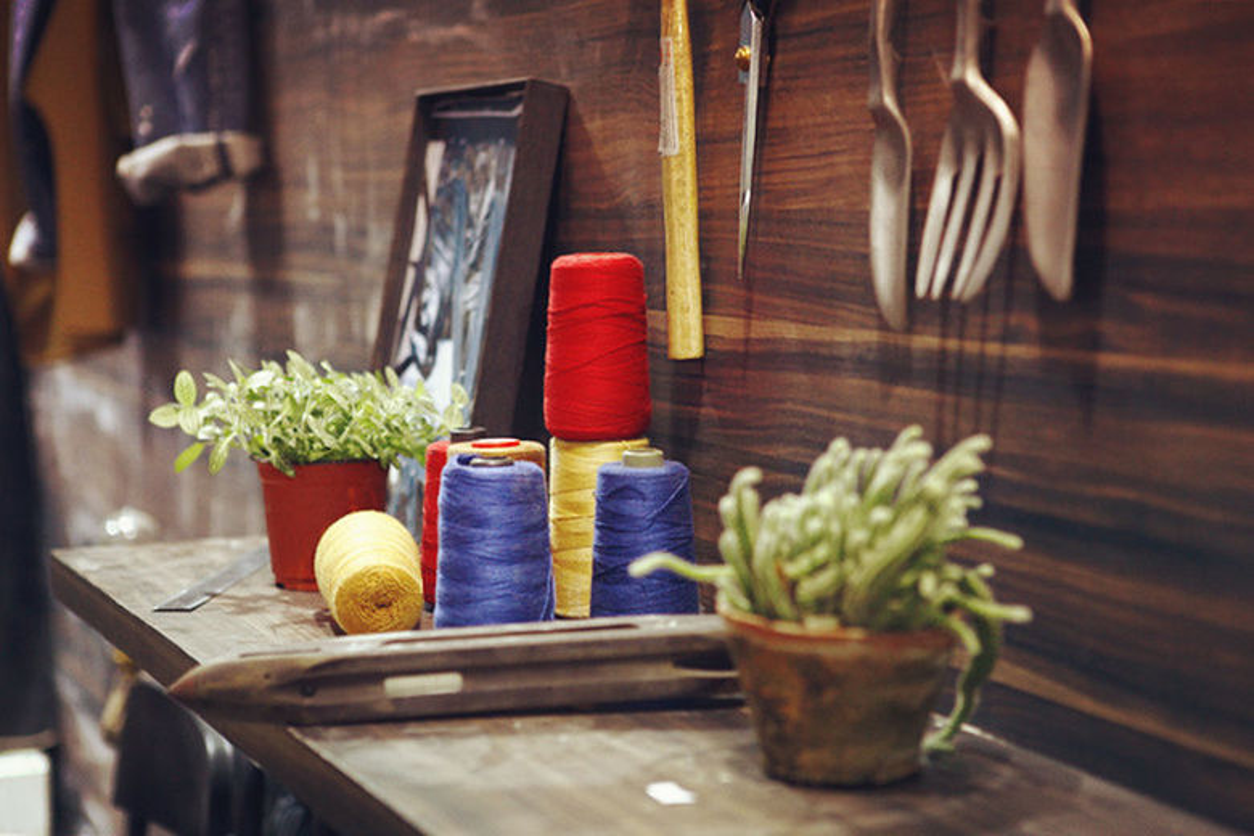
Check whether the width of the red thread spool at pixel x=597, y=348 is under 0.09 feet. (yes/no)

No.

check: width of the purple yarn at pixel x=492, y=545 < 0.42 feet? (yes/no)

Yes.

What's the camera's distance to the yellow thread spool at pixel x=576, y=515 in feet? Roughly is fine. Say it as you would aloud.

Four feet.

